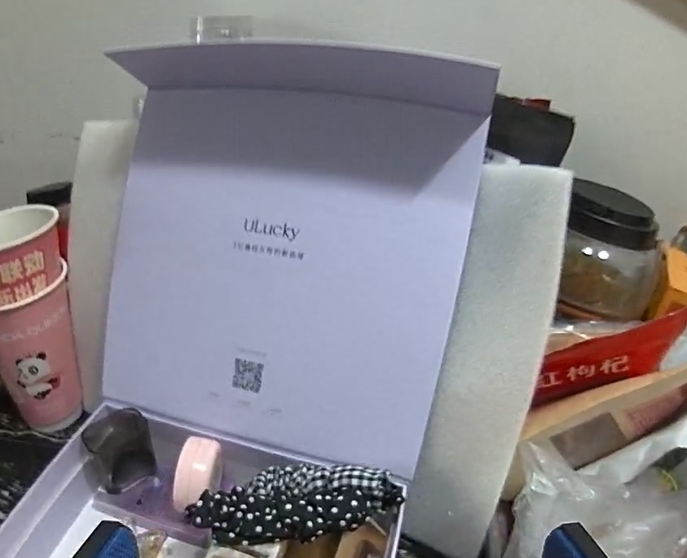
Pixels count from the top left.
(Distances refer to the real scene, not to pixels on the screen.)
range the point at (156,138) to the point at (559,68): 37.2 centimetres
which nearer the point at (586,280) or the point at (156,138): The point at (156,138)
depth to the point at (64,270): 34.2 centimetres
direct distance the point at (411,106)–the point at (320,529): 24.2 centimetres
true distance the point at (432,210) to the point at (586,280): 20.3 centimetres
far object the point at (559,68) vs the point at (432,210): The point at (559,68)
